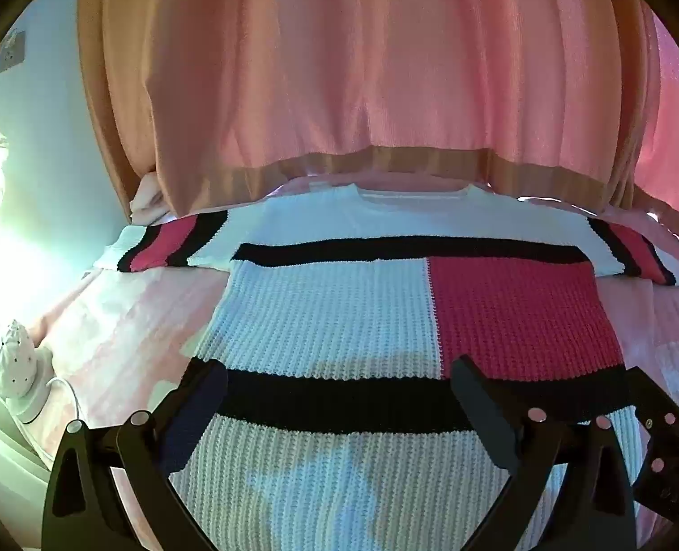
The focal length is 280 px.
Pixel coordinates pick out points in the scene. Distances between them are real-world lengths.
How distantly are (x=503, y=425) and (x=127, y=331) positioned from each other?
11.75 inches

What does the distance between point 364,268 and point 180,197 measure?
35.4cm

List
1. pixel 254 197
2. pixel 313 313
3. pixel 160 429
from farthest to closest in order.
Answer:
1. pixel 254 197
2. pixel 313 313
3. pixel 160 429

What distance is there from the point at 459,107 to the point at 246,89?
0.262 metres

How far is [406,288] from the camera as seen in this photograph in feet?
0.660

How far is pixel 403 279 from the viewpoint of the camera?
8.24 inches

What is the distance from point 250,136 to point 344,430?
0.366 m

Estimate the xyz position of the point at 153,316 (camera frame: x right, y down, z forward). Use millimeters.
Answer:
(-183, 40, 225)

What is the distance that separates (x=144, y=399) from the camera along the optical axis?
155mm

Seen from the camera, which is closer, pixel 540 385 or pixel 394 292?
pixel 540 385

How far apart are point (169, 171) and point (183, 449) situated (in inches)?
16.68

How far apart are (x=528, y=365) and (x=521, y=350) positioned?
0.012m

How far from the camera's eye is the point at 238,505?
103 millimetres

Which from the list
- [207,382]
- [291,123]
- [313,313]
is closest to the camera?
[207,382]

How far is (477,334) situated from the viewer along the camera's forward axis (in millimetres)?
160

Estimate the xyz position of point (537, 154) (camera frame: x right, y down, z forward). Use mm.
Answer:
(245, -151, 252)

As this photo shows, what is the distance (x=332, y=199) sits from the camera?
1.248ft

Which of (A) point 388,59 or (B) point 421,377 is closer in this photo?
(B) point 421,377

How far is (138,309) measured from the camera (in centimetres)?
23.5

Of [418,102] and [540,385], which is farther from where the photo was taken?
[418,102]

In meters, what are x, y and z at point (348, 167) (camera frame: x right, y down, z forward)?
(0.011, -0.141, 0.340)

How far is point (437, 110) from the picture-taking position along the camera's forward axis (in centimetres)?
27.4

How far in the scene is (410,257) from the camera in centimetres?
23.3
